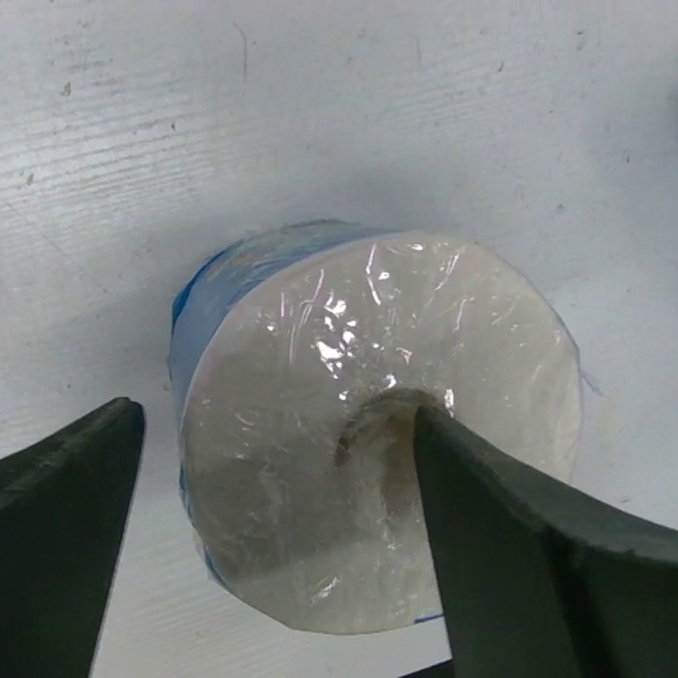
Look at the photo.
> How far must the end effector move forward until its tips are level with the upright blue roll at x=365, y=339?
1.2 centimetres.
